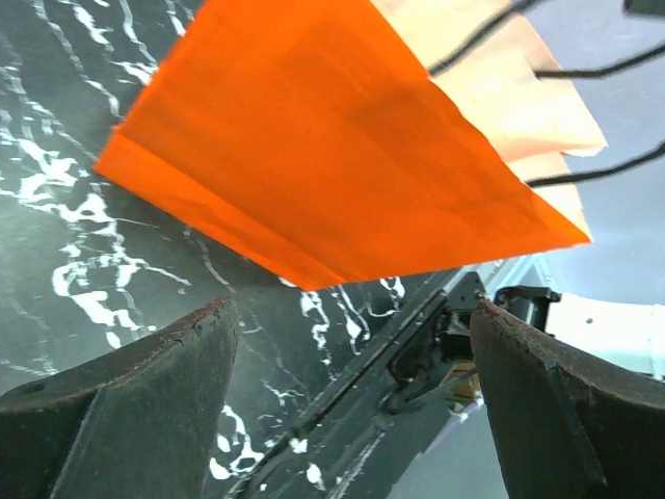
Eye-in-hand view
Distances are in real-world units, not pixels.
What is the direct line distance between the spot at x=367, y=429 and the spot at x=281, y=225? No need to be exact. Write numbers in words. Twenty-five centimetres.
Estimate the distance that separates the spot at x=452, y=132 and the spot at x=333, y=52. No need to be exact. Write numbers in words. Six centimetres.
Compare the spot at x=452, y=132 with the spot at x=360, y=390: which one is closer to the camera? The spot at x=452, y=132.
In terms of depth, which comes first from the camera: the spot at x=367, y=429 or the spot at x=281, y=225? The spot at x=281, y=225.
